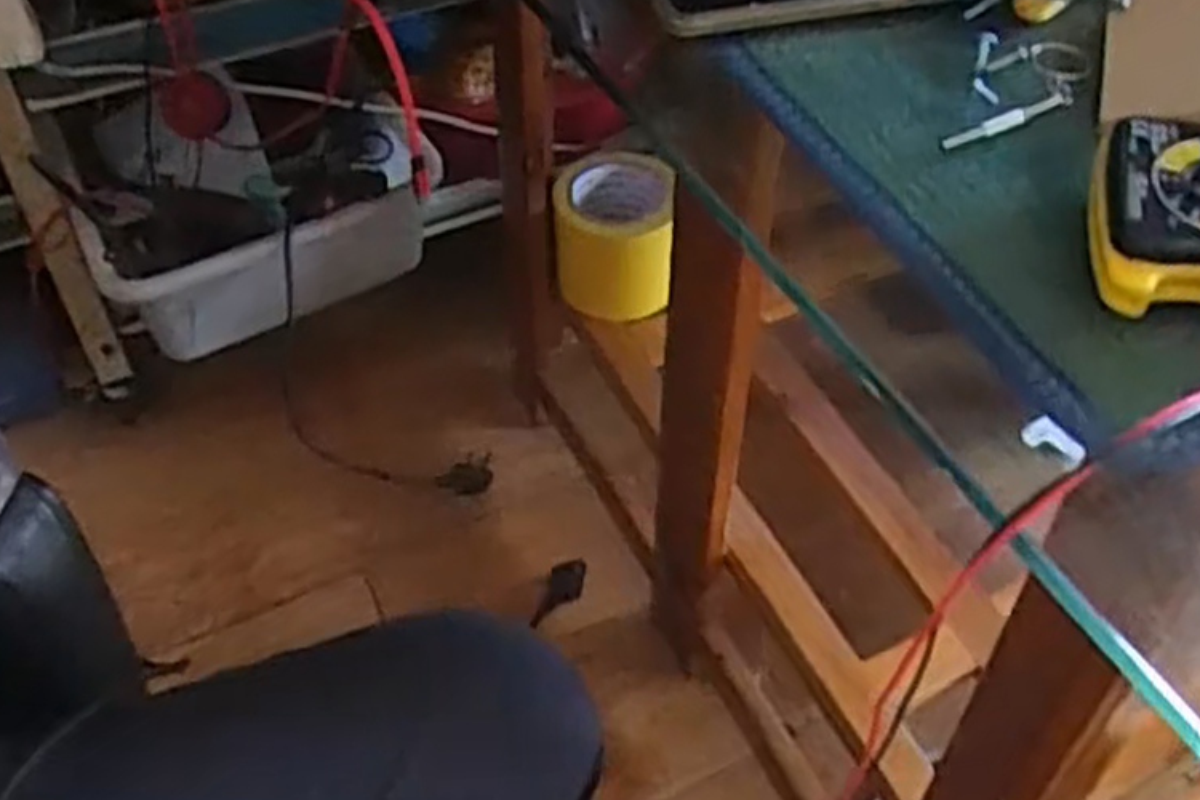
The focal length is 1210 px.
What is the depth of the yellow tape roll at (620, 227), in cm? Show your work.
Opposite edges: (613, 150), (613, 324)
True size: about 15.0 cm
Apparent size = 324 - 150 = 174 px
Depth = focal length * true size / apparent size = 1210 * 15.0 / 174 = 104.3 cm
